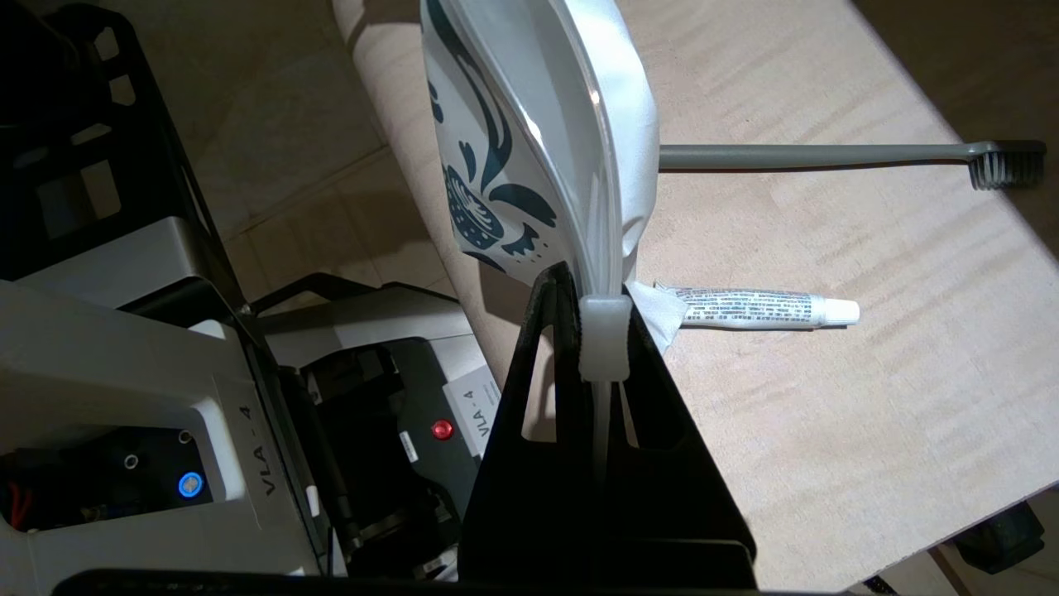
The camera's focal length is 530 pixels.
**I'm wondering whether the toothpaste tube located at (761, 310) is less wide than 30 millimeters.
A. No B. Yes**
B

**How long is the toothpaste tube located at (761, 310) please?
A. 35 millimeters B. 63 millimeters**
B

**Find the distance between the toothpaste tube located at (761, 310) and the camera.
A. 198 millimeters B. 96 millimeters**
A

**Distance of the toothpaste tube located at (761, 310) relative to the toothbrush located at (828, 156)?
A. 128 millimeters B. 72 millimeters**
B

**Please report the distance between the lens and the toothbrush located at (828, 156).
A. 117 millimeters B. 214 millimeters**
B

